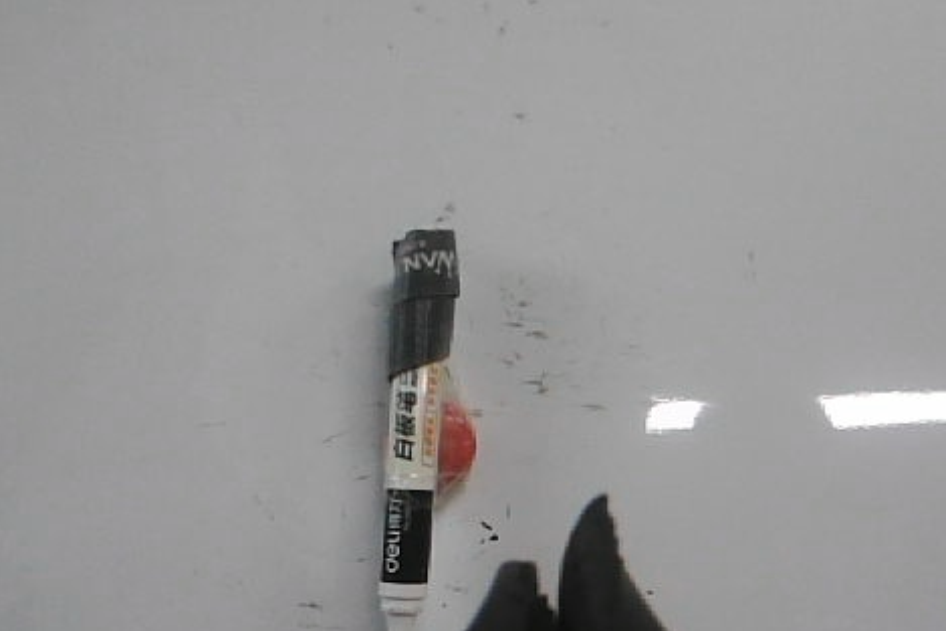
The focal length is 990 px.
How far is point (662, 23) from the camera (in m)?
0.333
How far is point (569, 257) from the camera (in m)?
0.328
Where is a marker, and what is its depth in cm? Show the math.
Position in the image: (424, 307)
Endpoints: (386, 456), (438, 459)
Apparent size = √((438 - 386)² + (459 - 456)²) = 52 px
Physical size ≈ 1.6 cm
Distance from the camera = focal length · physical size / apparent size = 990 · 1.6 / 52 = 30.5 cm
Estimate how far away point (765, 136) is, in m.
0.329
